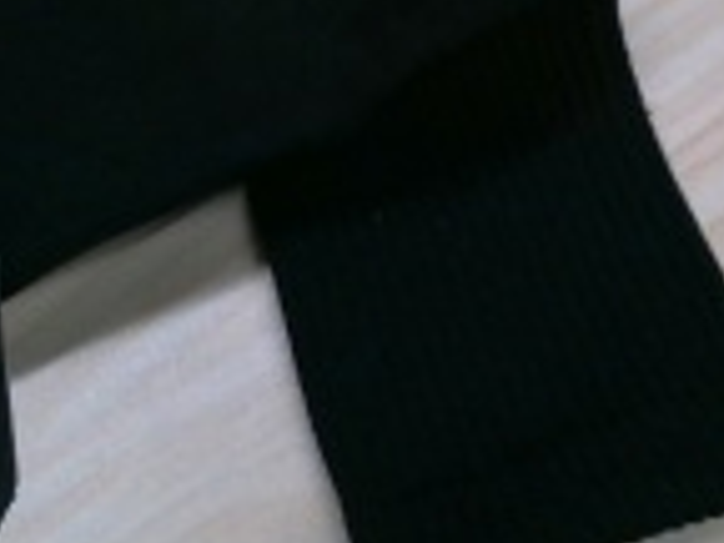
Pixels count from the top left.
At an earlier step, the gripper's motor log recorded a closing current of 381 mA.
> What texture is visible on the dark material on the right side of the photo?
It has a ribbed texture of fine, closely spaced parallel lines.
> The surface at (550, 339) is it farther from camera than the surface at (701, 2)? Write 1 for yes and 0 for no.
0
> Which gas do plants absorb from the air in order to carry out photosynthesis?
Plants absorb carbon dioxide from the air for photosynthesis.
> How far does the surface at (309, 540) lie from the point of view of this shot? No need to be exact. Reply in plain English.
Measured from the camera, the surface at (309, 540) is 17 cm away.
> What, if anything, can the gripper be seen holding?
No gripper can be clearly identified in the photo, so it cannot be seen holding anything.
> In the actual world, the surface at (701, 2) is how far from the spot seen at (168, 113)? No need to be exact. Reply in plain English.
Taking depth into account, the surface at (701, 2) and the spot seen at (168, 113) are 11 cm apart.
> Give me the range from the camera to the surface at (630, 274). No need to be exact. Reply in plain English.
The depth of the surface at (630, 274) is 18 cm.
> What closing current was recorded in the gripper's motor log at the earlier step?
381 mA
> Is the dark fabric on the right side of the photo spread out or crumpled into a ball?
It is spread out rather than crumpled into a ball.
